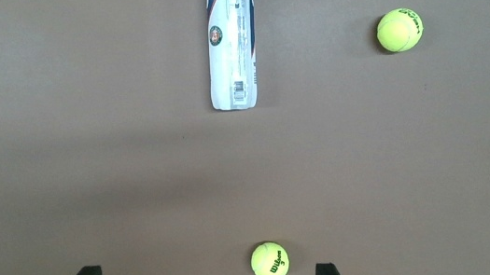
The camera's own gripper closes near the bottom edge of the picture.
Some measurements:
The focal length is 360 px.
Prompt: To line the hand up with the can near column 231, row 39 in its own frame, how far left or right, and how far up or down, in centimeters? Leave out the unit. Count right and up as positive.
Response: 1.2, 16.4

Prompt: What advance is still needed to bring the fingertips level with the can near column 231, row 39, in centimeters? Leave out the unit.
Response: 40.2

